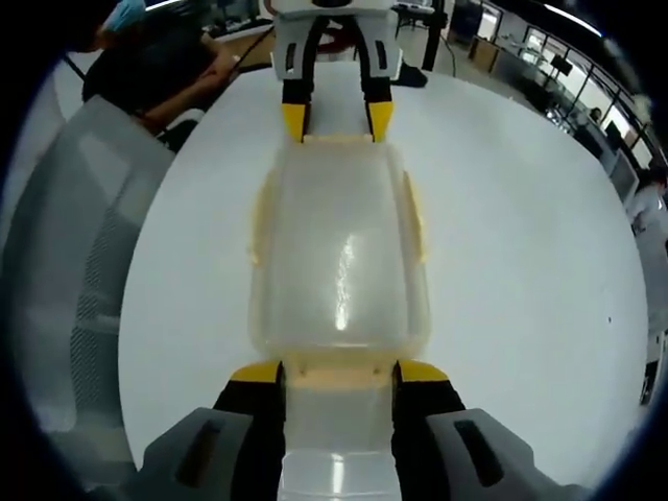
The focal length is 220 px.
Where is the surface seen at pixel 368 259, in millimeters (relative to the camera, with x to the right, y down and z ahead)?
(20, 2, 144)

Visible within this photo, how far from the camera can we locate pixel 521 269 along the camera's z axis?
0.141 m

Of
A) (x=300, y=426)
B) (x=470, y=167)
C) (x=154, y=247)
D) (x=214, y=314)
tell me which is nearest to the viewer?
(x=300, y=426)

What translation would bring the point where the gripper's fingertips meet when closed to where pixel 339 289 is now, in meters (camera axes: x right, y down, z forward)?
(-0.010, -0.035, 0.007)

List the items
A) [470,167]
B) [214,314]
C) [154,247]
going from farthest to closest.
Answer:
1. [470,167]
2. [154,247]
3. [214,314]

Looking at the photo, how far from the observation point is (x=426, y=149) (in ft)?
0.625

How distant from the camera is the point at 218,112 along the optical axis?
237 mm

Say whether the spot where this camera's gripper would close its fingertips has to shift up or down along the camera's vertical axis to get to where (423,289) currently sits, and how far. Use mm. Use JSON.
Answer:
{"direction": "up", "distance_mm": 33}

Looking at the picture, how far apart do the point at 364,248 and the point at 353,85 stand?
268 mm

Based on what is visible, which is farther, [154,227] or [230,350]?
[154,227]

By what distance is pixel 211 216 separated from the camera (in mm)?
163

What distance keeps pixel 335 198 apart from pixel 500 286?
0.148 metres

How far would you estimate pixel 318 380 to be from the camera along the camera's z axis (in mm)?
110

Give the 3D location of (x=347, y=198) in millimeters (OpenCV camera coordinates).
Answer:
(7, -44, 165)

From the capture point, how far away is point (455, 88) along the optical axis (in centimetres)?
27.4

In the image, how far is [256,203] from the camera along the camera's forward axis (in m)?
0.166

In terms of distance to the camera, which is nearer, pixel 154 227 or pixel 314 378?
pixel 314 378

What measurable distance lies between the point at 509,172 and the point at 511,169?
1.1 centimetres

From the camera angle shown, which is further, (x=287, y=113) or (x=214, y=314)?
(x=287, y=113)

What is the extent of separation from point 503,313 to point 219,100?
0.458m

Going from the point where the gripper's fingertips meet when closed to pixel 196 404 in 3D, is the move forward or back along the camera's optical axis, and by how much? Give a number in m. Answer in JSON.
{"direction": "back", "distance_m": 0.022}

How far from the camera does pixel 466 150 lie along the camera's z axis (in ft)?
0.638

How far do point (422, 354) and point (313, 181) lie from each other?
152mm

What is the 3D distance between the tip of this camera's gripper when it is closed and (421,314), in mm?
46

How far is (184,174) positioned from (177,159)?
45 millimetres

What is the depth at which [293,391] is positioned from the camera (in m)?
0.112

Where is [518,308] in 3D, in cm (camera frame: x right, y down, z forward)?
(14.4, 4.2, 12.9)
